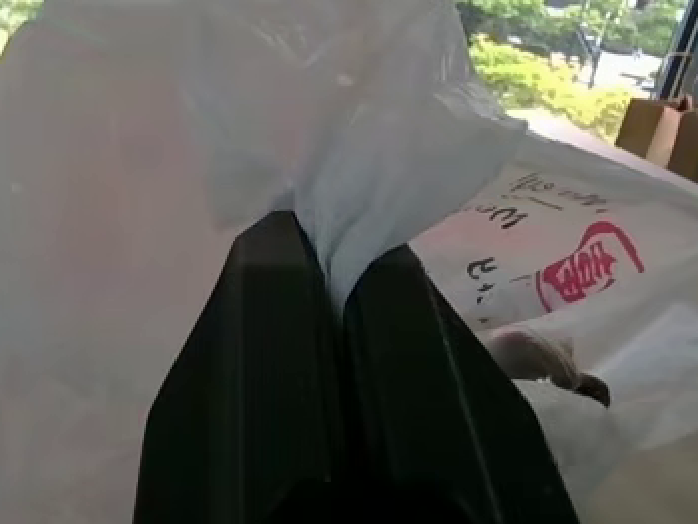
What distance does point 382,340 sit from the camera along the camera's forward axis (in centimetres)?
7.2

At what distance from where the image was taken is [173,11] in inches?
4.73

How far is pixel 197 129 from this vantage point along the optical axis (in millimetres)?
118

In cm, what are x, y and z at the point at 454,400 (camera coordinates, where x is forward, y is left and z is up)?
(6.8, -0.8, -1.1)

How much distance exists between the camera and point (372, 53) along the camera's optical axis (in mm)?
110

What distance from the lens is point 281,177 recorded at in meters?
0.107

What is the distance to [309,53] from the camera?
0.370ft

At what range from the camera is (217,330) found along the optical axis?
0.071 meters

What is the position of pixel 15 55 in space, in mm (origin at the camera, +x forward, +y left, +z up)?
(127, 57, 35)

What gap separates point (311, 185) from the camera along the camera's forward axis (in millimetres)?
96

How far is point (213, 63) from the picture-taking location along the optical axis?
0.117 meters

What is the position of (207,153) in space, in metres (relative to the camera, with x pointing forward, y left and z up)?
(0.117, 0.021, 0.016)
